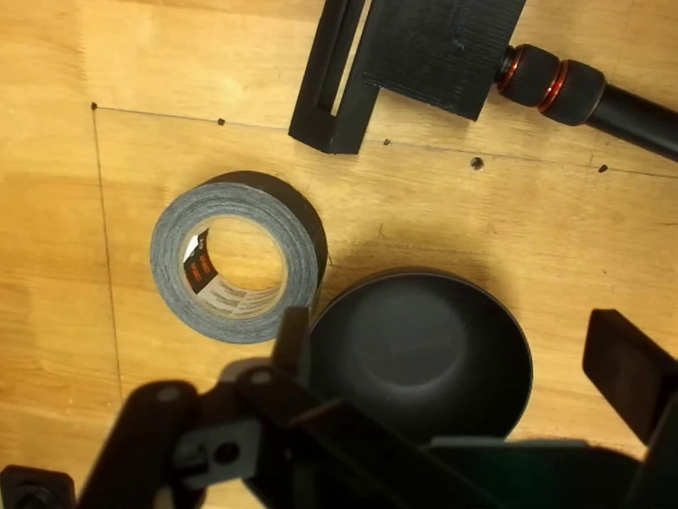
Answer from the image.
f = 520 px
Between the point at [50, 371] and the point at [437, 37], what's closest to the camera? The point at [437, 37].
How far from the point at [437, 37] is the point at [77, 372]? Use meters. Approx. 0.436 m.
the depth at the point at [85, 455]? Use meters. Approx. 0.534 m.
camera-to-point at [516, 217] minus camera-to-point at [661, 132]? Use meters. Approx. 0.075 m.
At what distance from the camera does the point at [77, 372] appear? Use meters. Approx. 0.499 m.
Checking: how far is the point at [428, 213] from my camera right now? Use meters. Approx. 0.402 m.
